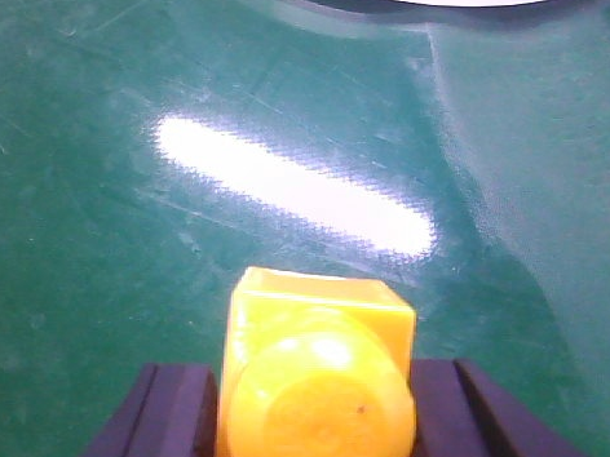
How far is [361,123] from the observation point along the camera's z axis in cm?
44.8

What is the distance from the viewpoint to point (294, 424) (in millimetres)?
88

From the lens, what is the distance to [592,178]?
45.4 cm

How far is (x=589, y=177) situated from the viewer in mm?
454

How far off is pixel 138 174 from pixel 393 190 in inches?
6.47

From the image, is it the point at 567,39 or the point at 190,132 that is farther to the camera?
the point at 567,39

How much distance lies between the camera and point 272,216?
1.320 feet

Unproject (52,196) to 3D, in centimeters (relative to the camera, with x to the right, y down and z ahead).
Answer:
(-15.1, -1.9, 38.5)

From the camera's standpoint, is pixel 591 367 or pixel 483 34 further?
pixel 483 34

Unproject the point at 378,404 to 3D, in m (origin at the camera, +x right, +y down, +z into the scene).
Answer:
(0.010, 0.025, 0.090)

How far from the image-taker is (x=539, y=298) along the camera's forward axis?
40.0 centimetres

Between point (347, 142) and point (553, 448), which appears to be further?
point (347, 142)

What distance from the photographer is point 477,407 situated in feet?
0.331

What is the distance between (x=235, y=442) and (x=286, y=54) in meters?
0.409

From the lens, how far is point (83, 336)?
0.348m

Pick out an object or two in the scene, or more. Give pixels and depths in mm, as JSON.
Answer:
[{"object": "yellow block", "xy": [315, 422], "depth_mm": 88}]

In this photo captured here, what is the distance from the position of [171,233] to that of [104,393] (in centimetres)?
10.1

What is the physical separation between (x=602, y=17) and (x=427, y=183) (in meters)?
0.247
